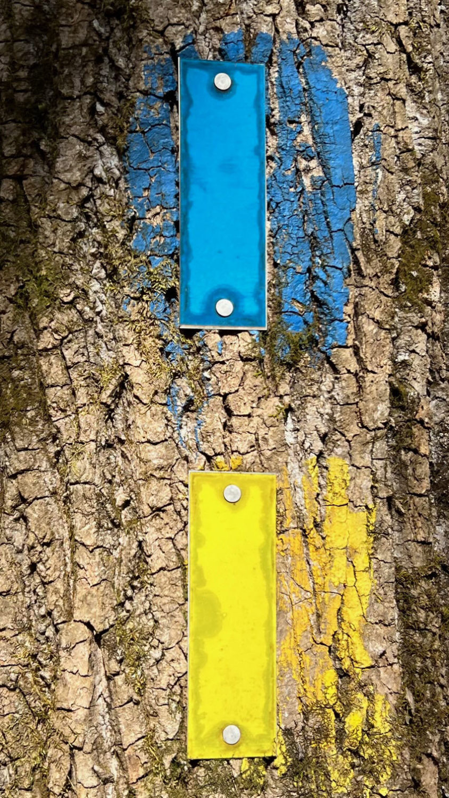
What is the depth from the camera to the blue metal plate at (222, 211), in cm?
38.0
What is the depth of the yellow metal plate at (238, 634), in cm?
36.7
